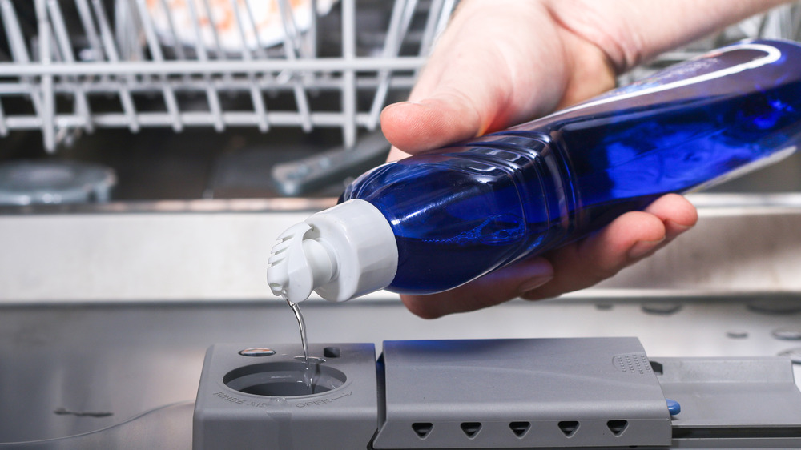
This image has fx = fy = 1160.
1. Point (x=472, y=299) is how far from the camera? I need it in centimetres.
roughly 52.2 cm
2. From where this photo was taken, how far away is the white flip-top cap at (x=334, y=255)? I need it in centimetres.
roughly 38.9 cm
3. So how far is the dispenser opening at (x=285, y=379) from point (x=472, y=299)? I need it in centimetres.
roughly 13.1 cm
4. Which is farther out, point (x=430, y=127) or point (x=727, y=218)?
point (x=727, y=218)
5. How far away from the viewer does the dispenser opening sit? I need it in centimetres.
roughly 41.7 cm
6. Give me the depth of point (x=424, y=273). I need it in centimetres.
roughly 41.6 cm
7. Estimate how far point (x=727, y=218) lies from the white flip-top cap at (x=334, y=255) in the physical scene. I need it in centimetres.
roughly 30.2 cm
